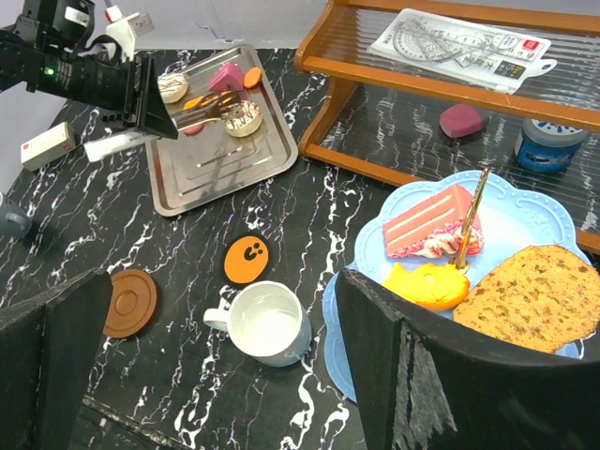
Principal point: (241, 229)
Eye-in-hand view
[request] What would the coordinates of the cream donut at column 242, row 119 be in the camera's reference frame (x right, y down, z forward), in centimeters?
[reply] [0.1, -19.1, 70.9]
[request] Taking the camera as the origin, where is the white mug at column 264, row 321? Express it as x, y, z in centimeters along x right, y down, z forward.
[reply] [2.9, 11.4, 50.5]
[request] Measured from the camera, what are the coordinates of the pink cake slice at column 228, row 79 along x right, y down, z forward? Please use centimeters.
[reply] [-2.5, -28.2, 76.2]
